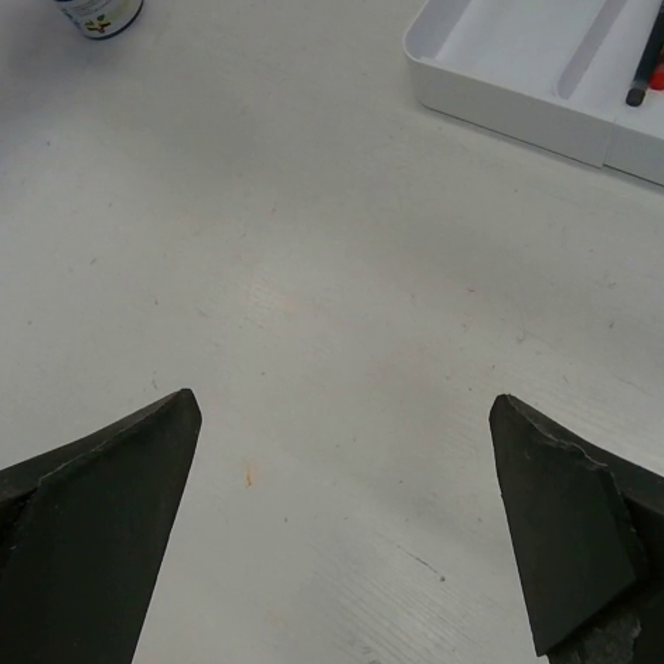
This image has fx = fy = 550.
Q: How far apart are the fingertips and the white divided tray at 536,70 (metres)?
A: 0.292
